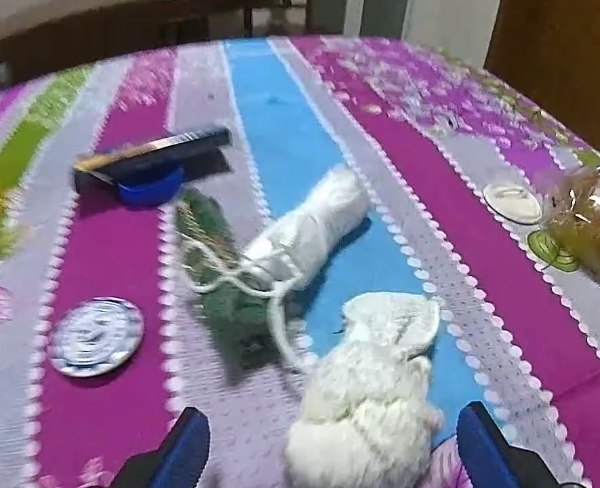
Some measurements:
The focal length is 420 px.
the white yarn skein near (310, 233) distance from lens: 183 mm.
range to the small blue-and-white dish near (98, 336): 159 mm.
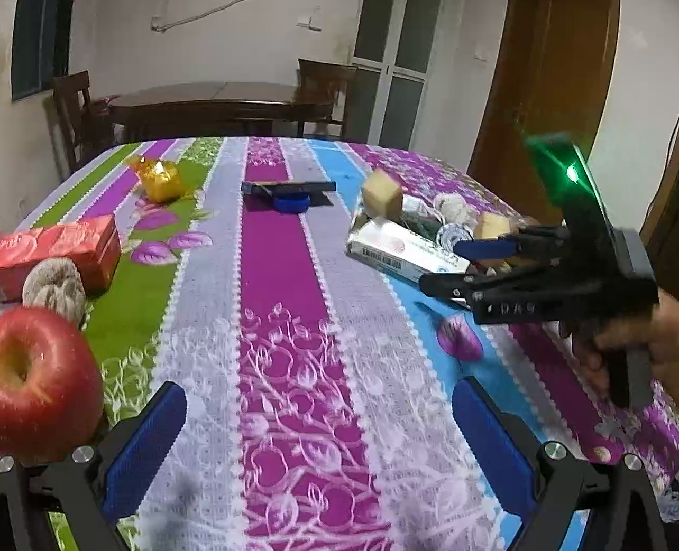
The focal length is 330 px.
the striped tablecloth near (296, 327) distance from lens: 211 mm.
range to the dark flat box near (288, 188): 351 mm.
